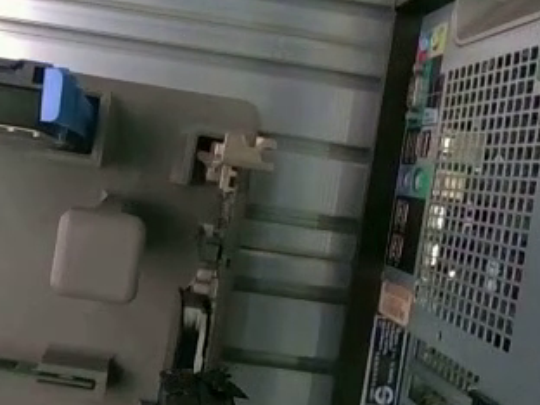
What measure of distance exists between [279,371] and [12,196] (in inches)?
6.87

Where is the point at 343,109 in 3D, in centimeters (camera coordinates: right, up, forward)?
(3.9, 5.1, 38.5)

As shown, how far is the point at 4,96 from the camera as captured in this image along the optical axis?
20.3cm

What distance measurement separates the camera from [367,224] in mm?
372

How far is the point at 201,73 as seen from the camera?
0.370 m

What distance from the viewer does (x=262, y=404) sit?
1.260ft

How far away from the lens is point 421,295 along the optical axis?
1.073 feet

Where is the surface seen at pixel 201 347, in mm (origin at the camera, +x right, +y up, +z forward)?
(-30, -62, 293)

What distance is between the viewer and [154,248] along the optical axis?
14.32 inches

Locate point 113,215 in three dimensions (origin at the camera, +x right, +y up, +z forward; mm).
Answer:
(-52, -4, 223)

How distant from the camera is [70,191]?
35.3 centimetres

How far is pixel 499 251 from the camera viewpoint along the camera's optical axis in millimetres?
269

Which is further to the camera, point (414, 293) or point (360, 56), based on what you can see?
point (360, 56)

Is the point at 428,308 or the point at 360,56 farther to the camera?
the point at 360,56

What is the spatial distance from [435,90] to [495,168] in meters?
0.073

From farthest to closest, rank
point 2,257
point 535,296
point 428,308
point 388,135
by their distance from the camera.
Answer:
point 388,135 → point 2,257 → point 428,308 → point 535,296

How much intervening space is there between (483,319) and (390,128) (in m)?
0.128

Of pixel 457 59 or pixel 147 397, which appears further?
pixel 147 397

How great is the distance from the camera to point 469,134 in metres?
0.304

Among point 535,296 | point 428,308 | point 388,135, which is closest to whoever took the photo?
point 535,296

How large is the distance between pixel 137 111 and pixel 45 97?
0.528 feet

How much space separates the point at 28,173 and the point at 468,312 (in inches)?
8.74

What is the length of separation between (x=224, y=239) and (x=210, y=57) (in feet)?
0.394
